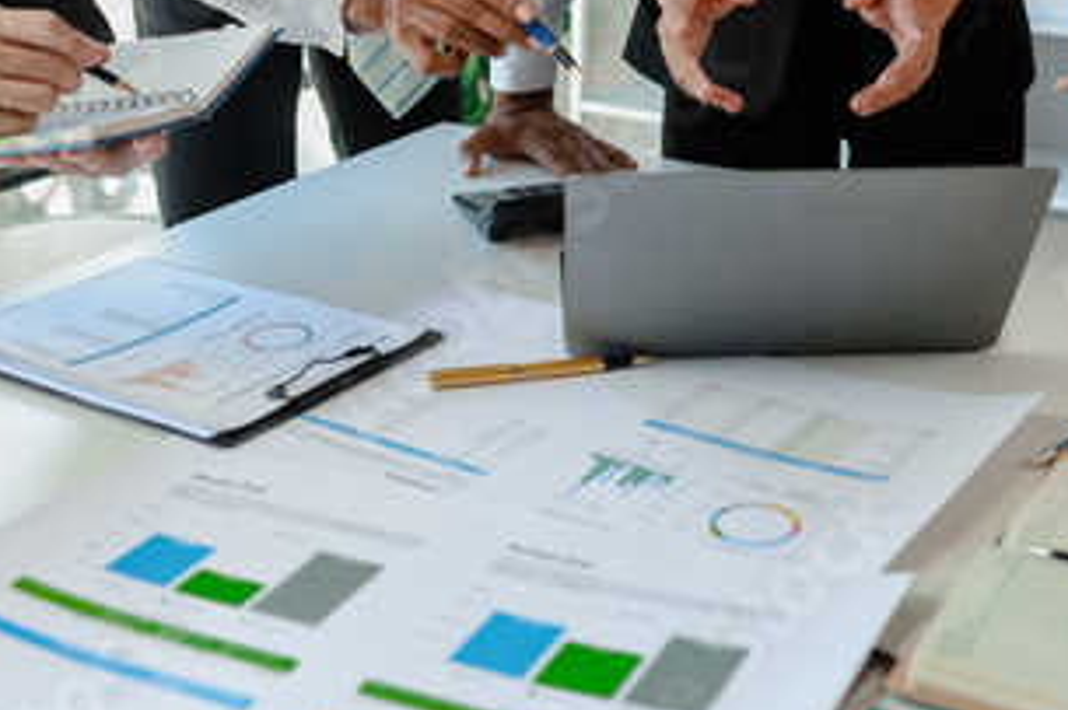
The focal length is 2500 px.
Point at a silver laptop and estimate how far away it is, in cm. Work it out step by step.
Position in the image: (796, 260)
Edges: (565, 271), (1031, 246)
Size in the image = √((1031 - 565)² + (271 - 246)²) = 467 px
Real size ≈ 27.4 cm
Depth = focal length · real size / size in the image = 2500 · 27.4 / 467 = 146.7 cm
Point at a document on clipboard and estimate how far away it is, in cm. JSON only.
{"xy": [180, 344], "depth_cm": 152.5}
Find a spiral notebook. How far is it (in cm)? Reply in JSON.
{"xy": [141, 113], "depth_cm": 156.4}
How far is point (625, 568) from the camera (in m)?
1.26
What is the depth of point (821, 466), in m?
1.37
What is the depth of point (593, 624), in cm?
121.7
